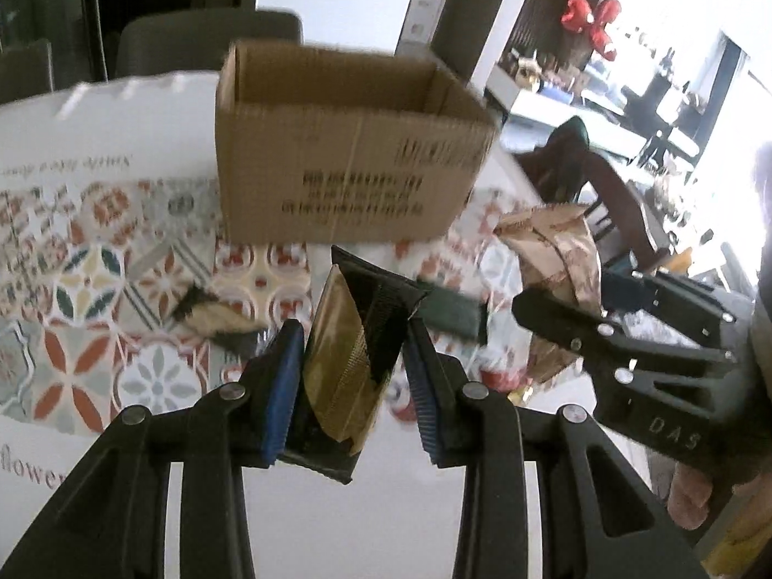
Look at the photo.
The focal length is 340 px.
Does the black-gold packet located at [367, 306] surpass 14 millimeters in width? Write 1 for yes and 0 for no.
1

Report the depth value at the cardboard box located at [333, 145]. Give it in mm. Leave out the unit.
238

